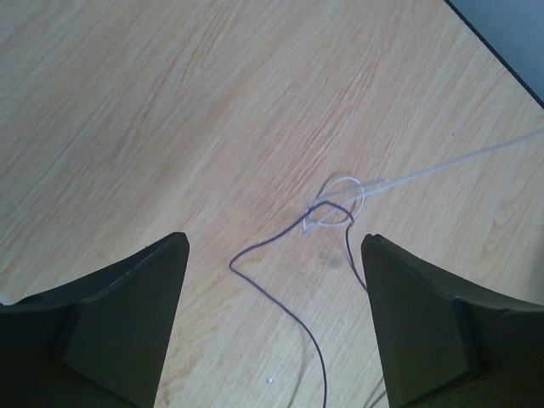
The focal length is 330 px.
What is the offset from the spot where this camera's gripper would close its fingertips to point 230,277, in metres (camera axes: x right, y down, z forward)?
(-0.024, 0.035, 0.093)

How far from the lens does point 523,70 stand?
43.2 cm

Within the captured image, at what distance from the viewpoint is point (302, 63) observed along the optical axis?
27.9 cm

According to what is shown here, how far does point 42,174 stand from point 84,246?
52 mm

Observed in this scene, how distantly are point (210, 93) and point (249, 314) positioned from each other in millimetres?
168

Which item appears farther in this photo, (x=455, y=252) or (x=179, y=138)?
(x=455, y=252)

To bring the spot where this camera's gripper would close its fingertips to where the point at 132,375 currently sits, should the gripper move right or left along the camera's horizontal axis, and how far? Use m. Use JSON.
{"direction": "left", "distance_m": 0.034}

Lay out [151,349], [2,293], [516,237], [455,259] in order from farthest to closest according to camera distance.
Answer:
[516,237] → [455,259] → [2,293] → [151,349]

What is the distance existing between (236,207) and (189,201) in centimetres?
3.5

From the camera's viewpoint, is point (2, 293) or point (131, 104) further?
point (131, 104)

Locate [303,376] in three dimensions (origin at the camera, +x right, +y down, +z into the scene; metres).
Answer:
(0.024, 0.132, 0.256)

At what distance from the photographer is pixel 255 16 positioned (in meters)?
0.267

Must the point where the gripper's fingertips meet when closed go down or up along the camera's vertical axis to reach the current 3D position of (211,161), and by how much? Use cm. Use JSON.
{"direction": "up", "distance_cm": 5.0}

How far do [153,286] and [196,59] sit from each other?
194mm

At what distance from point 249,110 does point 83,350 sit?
21.7 cm

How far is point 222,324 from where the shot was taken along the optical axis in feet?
0.780

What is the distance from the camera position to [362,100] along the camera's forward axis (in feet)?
0.975

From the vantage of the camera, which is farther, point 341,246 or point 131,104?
point 341,246

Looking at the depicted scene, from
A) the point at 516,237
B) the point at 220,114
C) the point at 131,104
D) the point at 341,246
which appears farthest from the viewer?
the point at 516,237

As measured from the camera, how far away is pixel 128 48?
9.09 inches

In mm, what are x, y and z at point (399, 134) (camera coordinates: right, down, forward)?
(118, -65, 309)

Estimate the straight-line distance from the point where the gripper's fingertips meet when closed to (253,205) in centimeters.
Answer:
10.6

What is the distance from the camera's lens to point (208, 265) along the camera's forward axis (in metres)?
0.238

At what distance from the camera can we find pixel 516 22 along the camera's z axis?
400 millimetres

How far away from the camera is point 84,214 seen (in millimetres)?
213

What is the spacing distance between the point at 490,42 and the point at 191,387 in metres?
0.526

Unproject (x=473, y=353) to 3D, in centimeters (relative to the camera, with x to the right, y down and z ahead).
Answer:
(3.9, 2.9, 6.5)
